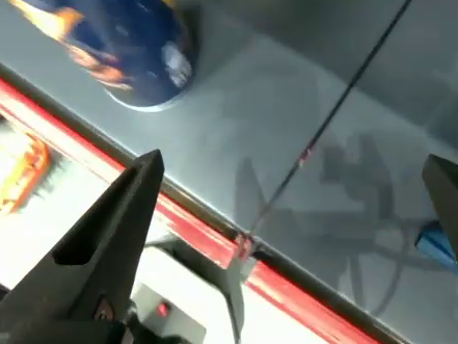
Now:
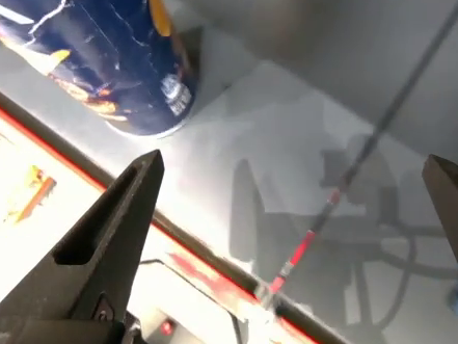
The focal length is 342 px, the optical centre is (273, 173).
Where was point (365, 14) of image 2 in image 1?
out of view
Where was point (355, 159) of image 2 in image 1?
[330, 116]
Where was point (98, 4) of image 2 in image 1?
out of view
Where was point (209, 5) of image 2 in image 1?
out of view
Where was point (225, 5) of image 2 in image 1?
out of view
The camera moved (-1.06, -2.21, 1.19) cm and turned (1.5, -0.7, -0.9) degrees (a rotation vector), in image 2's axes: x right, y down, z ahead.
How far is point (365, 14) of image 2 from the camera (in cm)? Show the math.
Match in image 1: out of view, so can't triangulate
Depth by eye ~ 23.6 cm
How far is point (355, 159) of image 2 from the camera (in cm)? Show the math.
Match in image 1: (330, 116)
Lens distortion: small
Corrected for the turn = (330, 116) rotated by (-1.5, 0.7, 0.9) degrees = (335, 126)
Parallax in y = 126 - 159 = -33 px
Pixels from centre = 126 - 173 = -47 px
Depth = (focal length * move down - pixels from centre * move ahead) / parallax = (342 * (-2.21) - (-47) * 1.19) / (-33) = (-755.82 - (-55.93)) / (-33) = -699.89 / (-33) = 21.2 cm
